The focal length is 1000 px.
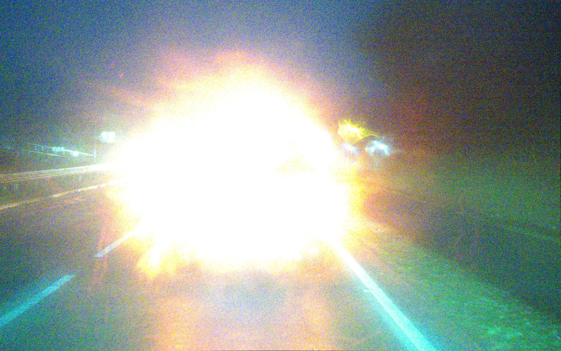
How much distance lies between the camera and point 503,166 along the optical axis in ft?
112

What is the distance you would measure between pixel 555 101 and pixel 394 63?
28.2m

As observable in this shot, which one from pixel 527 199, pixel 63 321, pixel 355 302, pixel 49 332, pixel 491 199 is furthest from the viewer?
pixel 491 199

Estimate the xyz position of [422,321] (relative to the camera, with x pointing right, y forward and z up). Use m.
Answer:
(1.31, 9.08, -1.34)

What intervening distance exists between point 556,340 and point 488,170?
28.4 m

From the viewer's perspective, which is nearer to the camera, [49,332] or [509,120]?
[49,332]

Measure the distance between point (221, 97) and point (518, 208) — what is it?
1596cm

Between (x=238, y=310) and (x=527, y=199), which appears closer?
(x=238, y=310)

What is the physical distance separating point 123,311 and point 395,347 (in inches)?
116

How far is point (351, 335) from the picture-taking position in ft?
27.8

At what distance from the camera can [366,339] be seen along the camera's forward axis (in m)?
8.38

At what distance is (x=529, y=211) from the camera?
2442 cm

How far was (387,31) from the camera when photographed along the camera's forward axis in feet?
175

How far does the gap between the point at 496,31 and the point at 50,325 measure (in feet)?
114

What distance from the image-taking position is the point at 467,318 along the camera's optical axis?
8.64 m

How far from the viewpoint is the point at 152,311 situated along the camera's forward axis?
961cm

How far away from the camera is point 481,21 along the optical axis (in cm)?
4007

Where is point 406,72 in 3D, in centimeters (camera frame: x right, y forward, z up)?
(684, 5348, 530)

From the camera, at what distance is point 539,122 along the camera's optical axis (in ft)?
95.9

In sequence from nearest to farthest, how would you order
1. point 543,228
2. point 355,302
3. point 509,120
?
point 355,302 → point 543,228 → point 509,120

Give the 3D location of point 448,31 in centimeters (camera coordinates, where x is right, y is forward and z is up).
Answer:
(676, 3986, 556)

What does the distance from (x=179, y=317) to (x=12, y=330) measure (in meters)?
1.55
